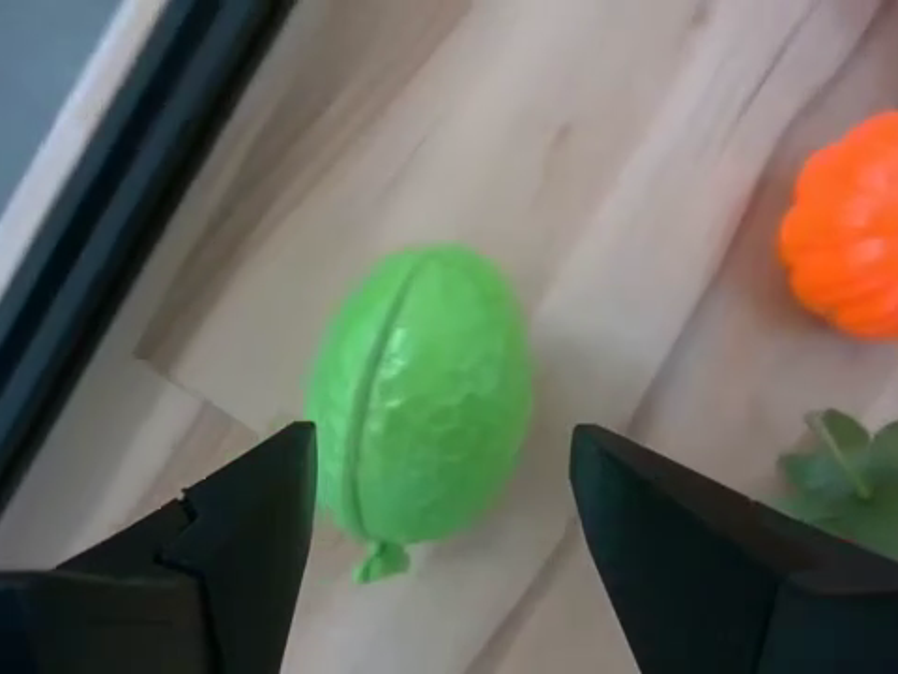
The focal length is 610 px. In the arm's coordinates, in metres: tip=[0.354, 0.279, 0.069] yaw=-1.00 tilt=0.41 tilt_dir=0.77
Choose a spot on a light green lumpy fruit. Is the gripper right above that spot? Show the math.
Light green lumpy fruit: at (420, 380)
Spot straight below the gripper: (446, 442)
Gap right in the image ~ -0.005 m
Gap up in the image ~ 0.011 m
Image right, in the arm's axes = (cos(yaw), sin(yaw)) = (cos(-1.00), sin(-1.00)) = (0.540, -0.841)
Image up, in the arm's axes = (-sin(yaw), cos(yaw)) = (0.841, 0.540)
Move = gap right * image right + gap up * image up = -0.005 * (0.540, -0.841) + 0.011 * (0.841, 0.540) = (0.007, 0.010) m
New position = tip + move = (0.354, 0.279) + (0.007, 0.010) = (0.361, 0.289) m
Length of the move = sqrt(0.007**2 + 0.010**2) = 0.012 m
Lined up (within 0.02 m)? 0.012 < 0.02, so yes
